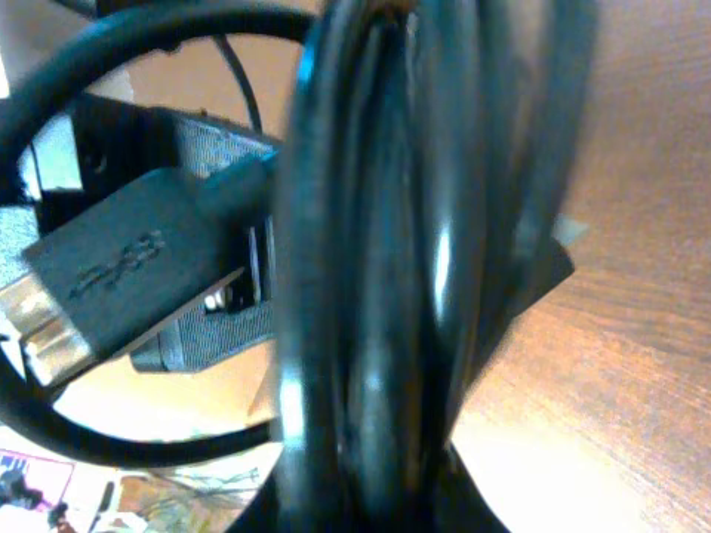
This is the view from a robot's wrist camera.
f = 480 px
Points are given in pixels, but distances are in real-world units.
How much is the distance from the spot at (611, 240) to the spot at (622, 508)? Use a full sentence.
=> The distance of the spot at (611, 240) from the spot at (622, 508) is about 16.1cm.
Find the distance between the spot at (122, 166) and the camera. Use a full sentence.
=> The spot at (122, 166) lies at roughly 11.1cm from the camera.
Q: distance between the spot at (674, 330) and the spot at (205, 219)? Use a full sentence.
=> The vector from the spot at (674, 330) to the spot at (205, 219) has a length of 25.0cm.
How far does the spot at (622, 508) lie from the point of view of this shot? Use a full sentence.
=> The distance from the camera to the spot at (622, 508) is 23.3cm.
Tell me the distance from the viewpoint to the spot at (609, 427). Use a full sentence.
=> Measured from the camera, the spot at (609, 427) is 25.7cm away.
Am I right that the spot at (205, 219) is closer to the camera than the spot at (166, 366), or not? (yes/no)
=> Yes.
